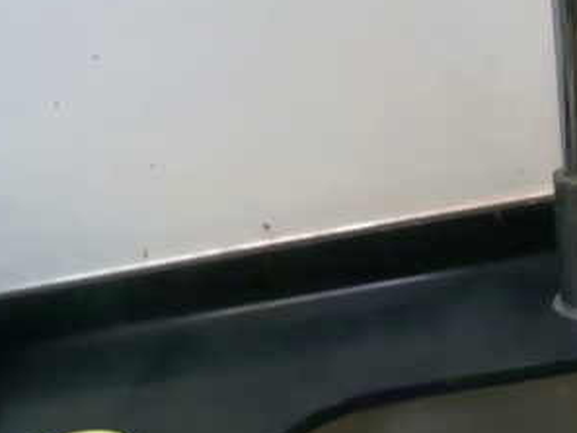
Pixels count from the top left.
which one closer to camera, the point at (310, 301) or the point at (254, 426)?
The point at (254, 426)

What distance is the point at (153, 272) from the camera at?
20.5 inches

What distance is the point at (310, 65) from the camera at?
18.2 inches

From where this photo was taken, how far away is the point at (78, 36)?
19.0 inches

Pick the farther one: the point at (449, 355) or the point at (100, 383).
The point at (100, 383)

